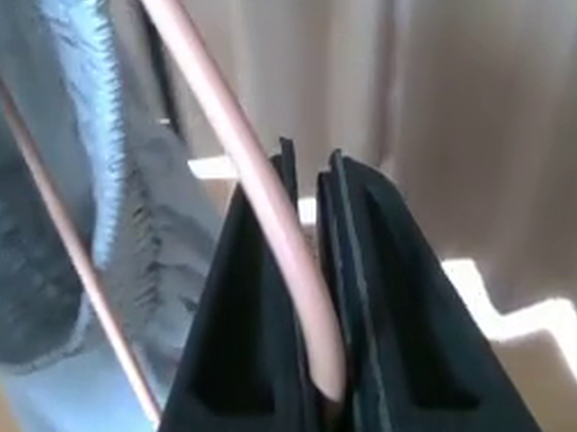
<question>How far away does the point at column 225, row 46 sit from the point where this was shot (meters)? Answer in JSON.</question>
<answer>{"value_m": 1.037}</answer>
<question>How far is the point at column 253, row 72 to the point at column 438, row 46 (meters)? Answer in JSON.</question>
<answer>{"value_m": 0.293}</answer>
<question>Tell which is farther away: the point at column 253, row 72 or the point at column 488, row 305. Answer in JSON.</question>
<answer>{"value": "point at column 488, row 305"}</answer>
